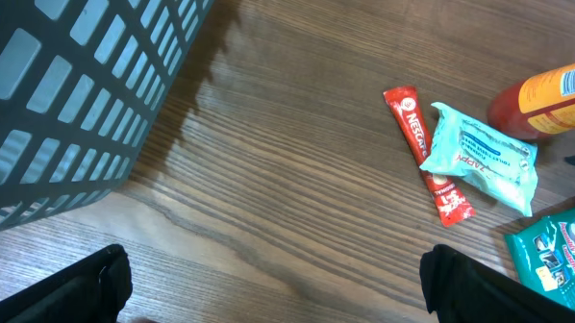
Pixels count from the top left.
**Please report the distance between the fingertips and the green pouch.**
35.2cm

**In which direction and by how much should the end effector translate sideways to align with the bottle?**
23.8cm to the right

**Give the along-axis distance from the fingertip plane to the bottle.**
20.2cm

